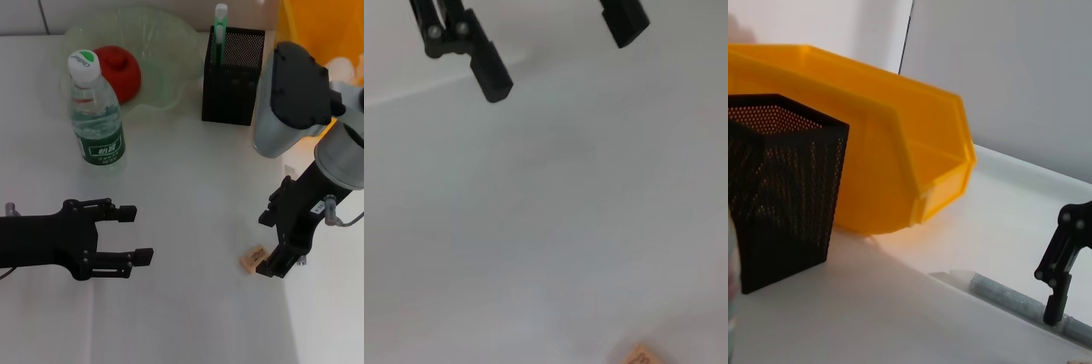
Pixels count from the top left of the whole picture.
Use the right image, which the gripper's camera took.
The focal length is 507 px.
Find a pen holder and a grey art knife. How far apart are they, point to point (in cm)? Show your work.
Pen holder: pixel (772, 190), depth ~ 31.1 cm
Grey art knife: pixel (1014, 302), depth ~ 38.9 cm
Gap in the image plane ~ 17.4 cm
Depth gap = 38.9 - 31.1 = 7.8 cm
Distance = sqrt(gap in the image plane**2 + depth gap**2) = sqrt(17.4**2 + 7.8**2) = 19.1 cm
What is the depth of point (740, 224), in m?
0.312
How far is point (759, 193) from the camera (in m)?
0.303
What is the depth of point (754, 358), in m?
0.278
